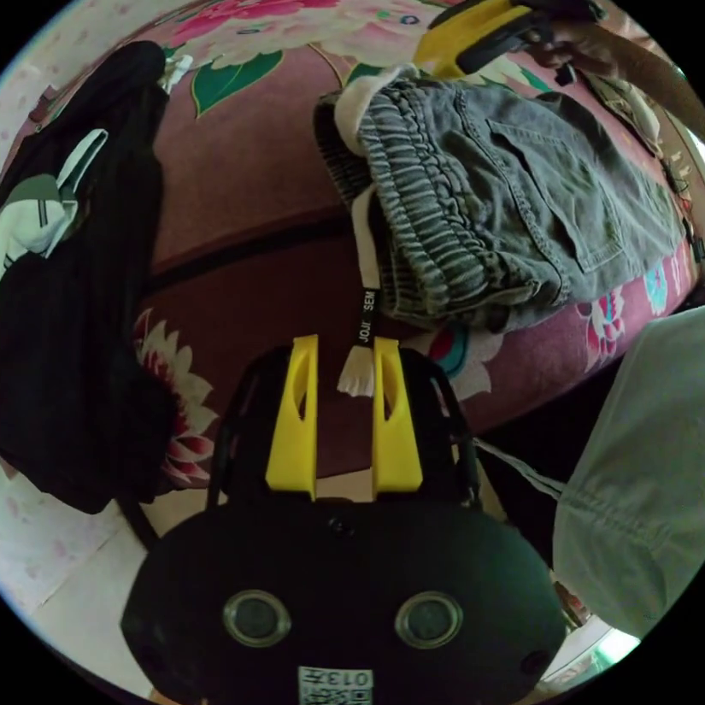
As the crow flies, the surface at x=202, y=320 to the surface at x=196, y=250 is 8cm.
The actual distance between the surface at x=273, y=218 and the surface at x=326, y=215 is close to 6cm.
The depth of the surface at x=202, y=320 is 23cm.
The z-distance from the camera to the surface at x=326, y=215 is 23cm.
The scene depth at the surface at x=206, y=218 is 22cm.
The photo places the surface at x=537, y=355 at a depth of 24cm.
